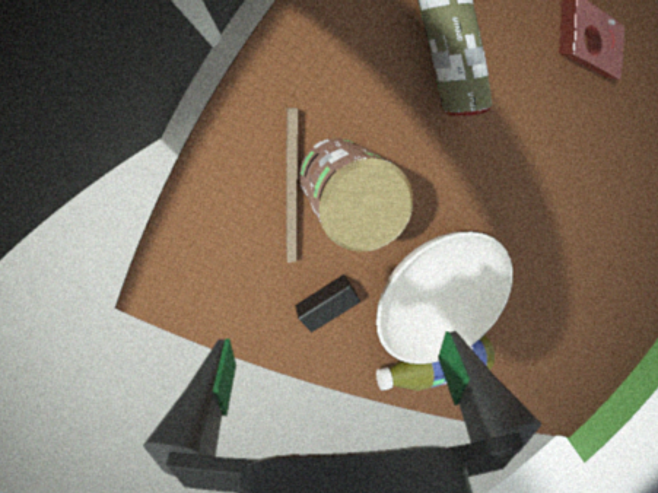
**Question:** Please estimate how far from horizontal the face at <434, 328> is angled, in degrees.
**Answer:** 35 deg.

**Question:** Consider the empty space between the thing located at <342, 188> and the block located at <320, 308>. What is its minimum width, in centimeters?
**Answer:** 8.3 centimetres.

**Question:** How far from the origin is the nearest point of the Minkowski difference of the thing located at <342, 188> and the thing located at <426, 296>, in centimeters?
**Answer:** 7.1 centimetres.

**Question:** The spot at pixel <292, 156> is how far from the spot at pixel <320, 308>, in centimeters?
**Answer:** 16.9 centimetres.

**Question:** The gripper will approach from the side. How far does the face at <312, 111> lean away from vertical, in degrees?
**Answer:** 90 deg.

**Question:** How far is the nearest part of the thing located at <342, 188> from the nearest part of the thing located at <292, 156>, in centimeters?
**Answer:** 0.4 centimetres.

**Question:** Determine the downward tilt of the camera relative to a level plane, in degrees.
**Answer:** 61 deg.

